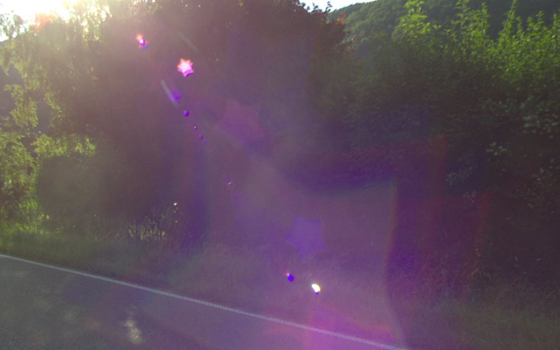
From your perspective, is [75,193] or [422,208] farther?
[75,193]

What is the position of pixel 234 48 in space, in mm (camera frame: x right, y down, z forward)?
(-1008, -2730, 11338)

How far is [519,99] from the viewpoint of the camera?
7869mm

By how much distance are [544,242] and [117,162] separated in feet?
25.6

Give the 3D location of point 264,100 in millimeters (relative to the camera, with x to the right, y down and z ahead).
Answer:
(-340, -1558, 11137)

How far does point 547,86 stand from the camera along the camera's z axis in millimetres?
7764

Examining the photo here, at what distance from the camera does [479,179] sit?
8.71m

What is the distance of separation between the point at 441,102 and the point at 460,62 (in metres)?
0.70

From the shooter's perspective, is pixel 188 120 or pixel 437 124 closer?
pixel 437 124

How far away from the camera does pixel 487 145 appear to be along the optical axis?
8.63 meters

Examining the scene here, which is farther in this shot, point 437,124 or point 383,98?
point 383,98

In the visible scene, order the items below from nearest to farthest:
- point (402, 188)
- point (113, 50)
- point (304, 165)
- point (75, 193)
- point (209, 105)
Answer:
point (402, 188) → point (304, 165) → point (113, 50) → point (209, 105) → point (75, 193)

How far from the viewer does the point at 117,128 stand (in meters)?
10.7

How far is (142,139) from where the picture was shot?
1097 cm

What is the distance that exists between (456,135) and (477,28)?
203 centimetres

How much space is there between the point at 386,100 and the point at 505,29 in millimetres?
2146

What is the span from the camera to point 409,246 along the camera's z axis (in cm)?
943

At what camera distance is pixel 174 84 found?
37.1 feet

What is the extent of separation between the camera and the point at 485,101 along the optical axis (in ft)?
29.6

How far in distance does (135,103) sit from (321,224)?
462 centimetres

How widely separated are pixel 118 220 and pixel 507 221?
935 centimetres

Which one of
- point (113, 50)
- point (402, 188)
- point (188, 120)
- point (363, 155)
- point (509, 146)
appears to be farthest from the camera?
point (188, 120)

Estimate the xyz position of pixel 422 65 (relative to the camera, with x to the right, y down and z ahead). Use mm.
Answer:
(2279, -1729, 8690)
